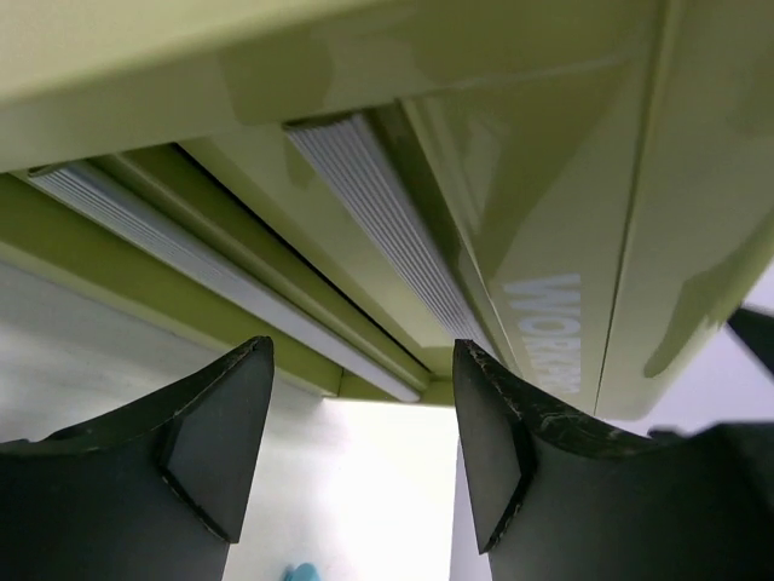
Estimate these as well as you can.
fingertip distance (the drawer rails at <390, 225>): 2.4 inches
